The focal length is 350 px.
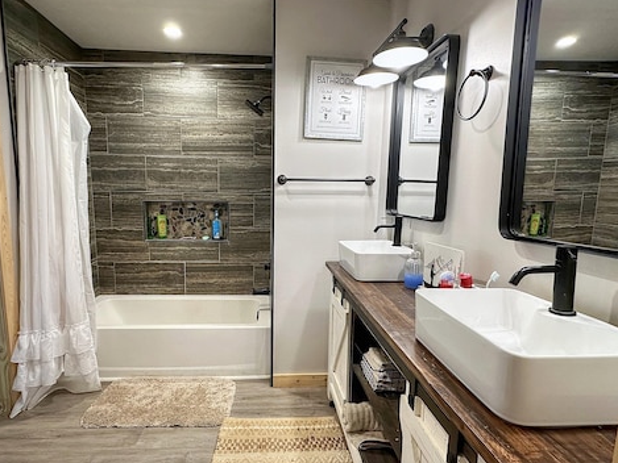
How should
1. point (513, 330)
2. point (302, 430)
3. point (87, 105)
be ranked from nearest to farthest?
point (513, 330) → point (302, 430) → point (87, 105)

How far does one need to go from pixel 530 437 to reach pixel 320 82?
2.04m

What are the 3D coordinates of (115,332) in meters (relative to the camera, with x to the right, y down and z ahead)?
(-1.37, 0.71, 2.36)

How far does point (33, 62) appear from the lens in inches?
77.0

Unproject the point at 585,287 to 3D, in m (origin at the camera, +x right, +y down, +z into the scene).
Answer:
(0.74, 0.15, 1.02)

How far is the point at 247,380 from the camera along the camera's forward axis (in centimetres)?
246

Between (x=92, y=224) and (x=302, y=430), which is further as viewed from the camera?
(x=92, y=224)

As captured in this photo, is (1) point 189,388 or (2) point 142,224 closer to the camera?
(1) point 189,388

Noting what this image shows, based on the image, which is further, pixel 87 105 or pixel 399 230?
pixel 87 105

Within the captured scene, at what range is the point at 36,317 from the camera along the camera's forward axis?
6.41ft

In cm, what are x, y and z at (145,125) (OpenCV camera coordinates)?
(-141, -90, 294)

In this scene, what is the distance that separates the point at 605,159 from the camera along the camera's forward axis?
0.98 m

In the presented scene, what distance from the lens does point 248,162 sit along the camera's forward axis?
10.2ft

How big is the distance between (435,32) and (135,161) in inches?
96.0

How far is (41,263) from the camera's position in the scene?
195 centimetres

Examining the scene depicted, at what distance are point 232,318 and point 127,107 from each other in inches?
80.6

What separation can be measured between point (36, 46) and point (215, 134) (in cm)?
133

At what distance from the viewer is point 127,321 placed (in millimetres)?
2985

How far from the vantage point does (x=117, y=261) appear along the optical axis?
3043mm

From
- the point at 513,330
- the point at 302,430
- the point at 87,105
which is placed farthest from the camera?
the point at 87,105

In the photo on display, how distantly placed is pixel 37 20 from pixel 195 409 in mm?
2721

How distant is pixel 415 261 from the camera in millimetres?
1691

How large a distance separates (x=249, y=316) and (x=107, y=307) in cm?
123
